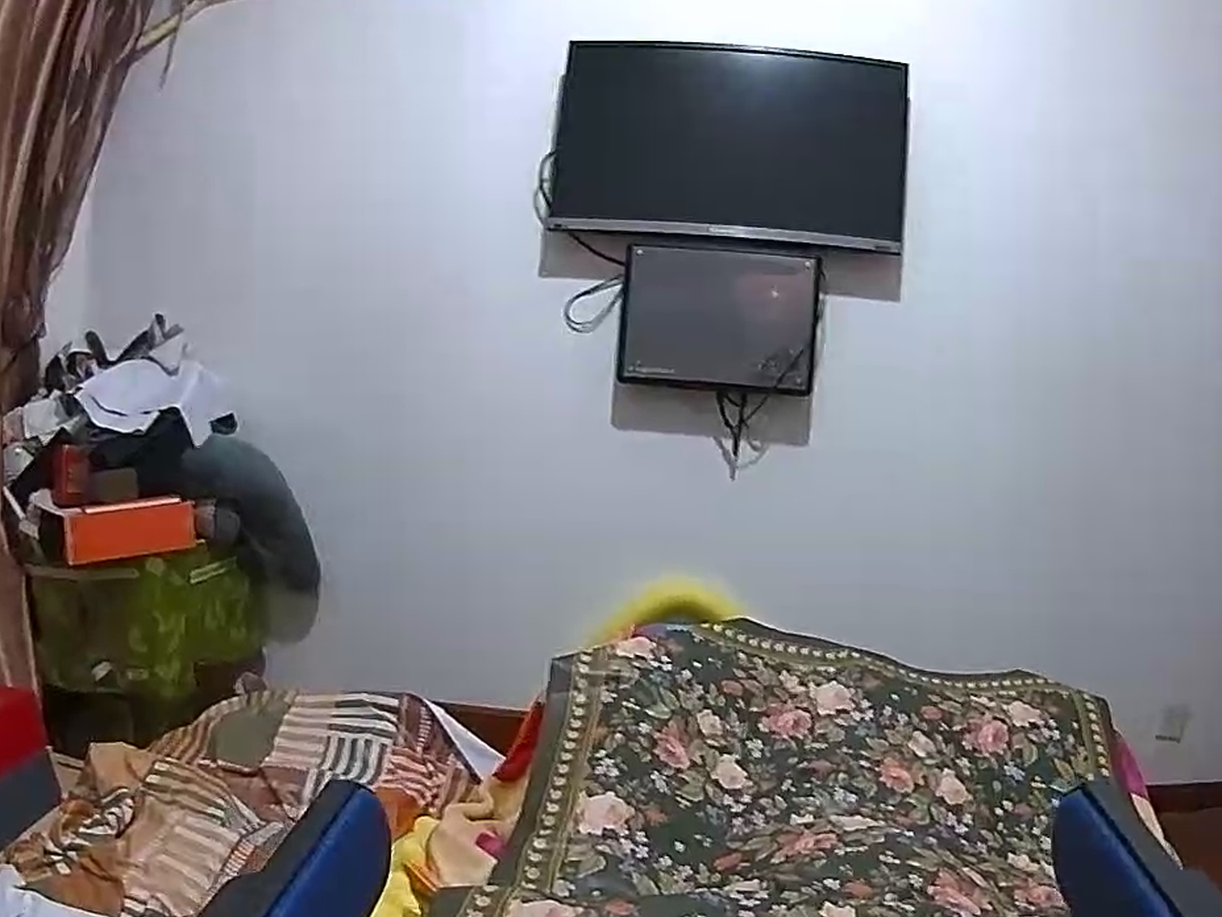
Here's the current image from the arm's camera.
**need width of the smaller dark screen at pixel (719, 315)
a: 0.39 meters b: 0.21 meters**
a

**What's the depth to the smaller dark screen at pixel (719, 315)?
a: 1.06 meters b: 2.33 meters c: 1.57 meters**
c

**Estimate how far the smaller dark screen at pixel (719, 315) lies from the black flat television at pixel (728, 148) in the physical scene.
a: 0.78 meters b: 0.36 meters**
b

